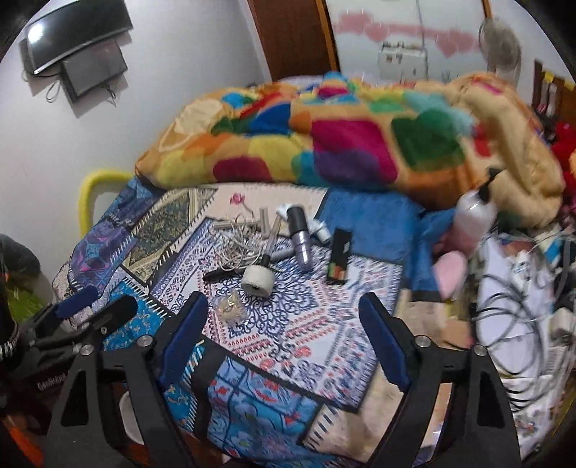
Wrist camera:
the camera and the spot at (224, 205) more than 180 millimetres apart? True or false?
true
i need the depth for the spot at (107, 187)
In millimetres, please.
around 979 millimetres
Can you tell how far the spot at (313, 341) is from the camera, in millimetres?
around 211 millimetres
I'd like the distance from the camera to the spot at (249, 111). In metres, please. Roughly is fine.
around 0.61 metres
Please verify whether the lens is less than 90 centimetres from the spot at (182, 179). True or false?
true
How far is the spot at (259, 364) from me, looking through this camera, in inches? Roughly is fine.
around 8 inches
